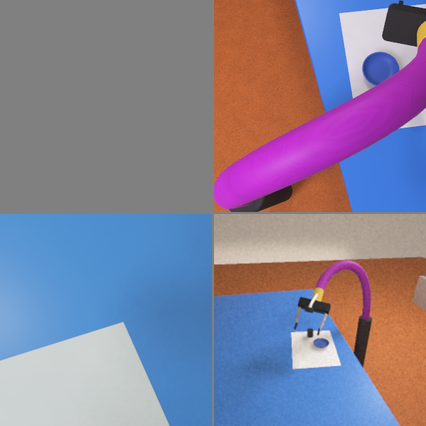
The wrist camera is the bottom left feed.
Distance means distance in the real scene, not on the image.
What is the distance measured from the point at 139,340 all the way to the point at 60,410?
0.119 meters

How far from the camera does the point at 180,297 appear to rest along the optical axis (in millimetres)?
307

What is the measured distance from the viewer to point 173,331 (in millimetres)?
283

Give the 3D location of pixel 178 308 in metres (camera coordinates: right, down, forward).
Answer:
(0.097, -0.015, 0.299)

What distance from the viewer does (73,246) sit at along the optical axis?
0.329 metres

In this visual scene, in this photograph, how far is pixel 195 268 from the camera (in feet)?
1.089

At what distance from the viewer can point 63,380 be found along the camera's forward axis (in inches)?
9.63

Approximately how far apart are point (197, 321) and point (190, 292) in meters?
0.046

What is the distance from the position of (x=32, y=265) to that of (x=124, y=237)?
145 mm

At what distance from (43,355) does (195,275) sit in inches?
9.38

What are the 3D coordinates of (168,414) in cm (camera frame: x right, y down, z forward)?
(6.7, 10.1, 24.0)

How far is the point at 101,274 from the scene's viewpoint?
31.2 centimetres

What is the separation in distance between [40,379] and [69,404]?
0.040 m

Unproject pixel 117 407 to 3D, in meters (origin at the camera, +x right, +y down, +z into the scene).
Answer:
(0.012, 0.092, 0.238)

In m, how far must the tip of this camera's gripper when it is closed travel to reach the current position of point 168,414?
0.164

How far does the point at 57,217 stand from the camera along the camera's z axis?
13.85 inches

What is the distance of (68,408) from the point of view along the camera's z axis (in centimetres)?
23.3

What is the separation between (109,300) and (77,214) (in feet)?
0.533

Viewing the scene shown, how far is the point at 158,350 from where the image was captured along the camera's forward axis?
271 millimetres
